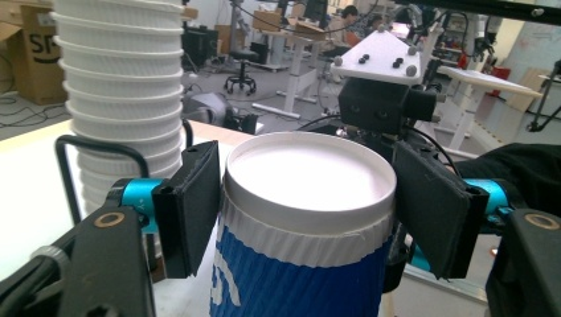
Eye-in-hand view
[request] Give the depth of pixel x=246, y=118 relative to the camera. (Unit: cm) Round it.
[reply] approx. 207 centimeters
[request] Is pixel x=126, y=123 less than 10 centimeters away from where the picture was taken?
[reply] no
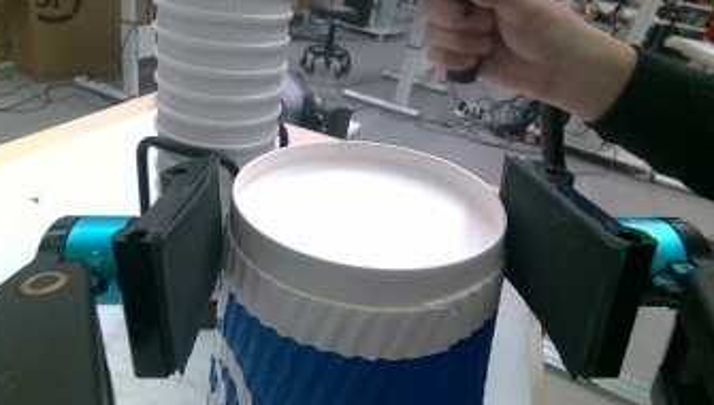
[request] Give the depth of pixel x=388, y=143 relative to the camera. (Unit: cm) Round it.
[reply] approx. 244 centimeters
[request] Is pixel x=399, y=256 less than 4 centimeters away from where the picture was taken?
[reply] no
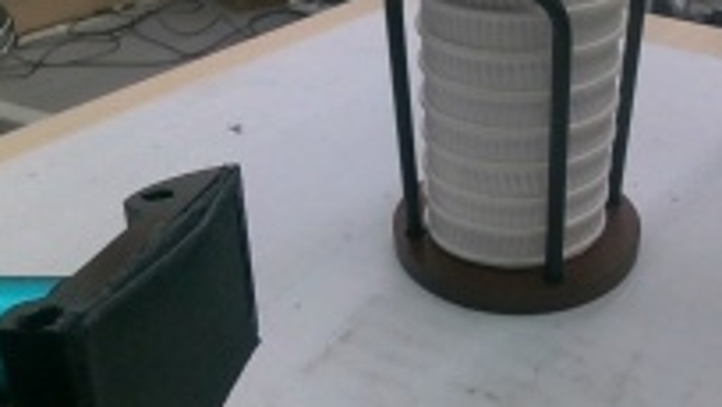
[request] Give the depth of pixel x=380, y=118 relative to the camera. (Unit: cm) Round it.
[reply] approx. 45 centimeters
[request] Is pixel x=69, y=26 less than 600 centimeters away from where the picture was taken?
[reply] yes
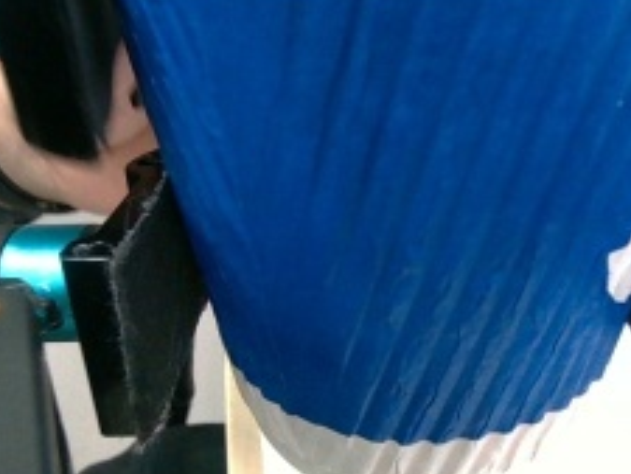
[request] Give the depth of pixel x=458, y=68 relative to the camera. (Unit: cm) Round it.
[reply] approx. 6 centimeters
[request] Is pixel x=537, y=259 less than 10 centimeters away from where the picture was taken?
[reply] yes
